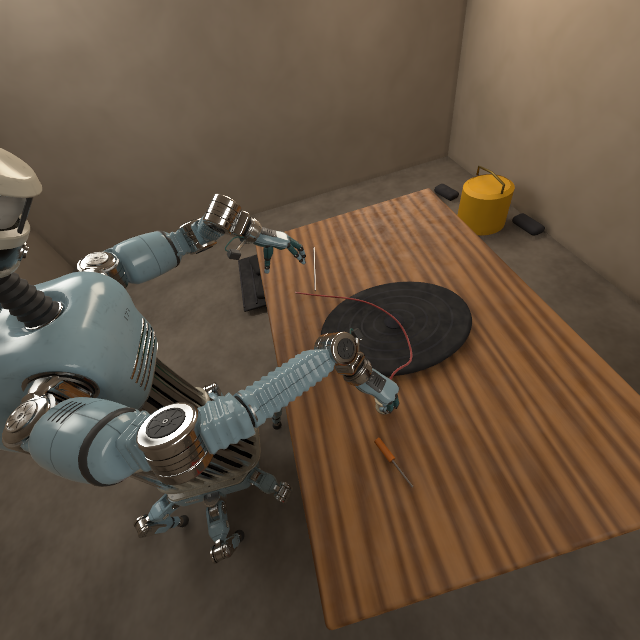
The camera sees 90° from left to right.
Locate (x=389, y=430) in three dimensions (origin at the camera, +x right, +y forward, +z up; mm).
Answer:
(180, 823, -286)

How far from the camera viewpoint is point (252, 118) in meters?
2.44

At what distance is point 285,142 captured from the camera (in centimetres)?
262.5

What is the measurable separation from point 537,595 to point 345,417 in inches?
38.90

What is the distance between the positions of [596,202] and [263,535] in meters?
2.41

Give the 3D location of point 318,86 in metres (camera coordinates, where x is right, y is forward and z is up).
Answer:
(-0.011, 2.396, 1.759)

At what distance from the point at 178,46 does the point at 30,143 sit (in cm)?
125.1

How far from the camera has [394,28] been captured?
2253 mm

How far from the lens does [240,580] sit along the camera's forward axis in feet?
4.16

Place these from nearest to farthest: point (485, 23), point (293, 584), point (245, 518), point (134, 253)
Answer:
point (134, 253), point (293, 584), point (245, 518), point (485, 23)

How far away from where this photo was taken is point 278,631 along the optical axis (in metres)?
1.15

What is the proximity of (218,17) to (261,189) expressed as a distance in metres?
1.13

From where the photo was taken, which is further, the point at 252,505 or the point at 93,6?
the point at 93,6

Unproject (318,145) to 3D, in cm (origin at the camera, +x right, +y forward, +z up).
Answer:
(-1.3, 270.3, 148.3)

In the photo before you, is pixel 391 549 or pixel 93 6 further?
pixel 93 6

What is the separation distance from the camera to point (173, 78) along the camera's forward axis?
2.17 m

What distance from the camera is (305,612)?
117.3 cm

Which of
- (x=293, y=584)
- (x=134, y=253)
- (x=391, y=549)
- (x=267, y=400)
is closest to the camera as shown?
(x=267, y=400)

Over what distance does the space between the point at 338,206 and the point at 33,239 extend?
2556 millimetres

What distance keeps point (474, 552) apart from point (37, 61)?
3188mm

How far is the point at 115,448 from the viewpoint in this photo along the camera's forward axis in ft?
1.56

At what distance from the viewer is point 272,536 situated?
1.34 m

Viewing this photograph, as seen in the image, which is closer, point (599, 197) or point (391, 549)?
point (391, 549)
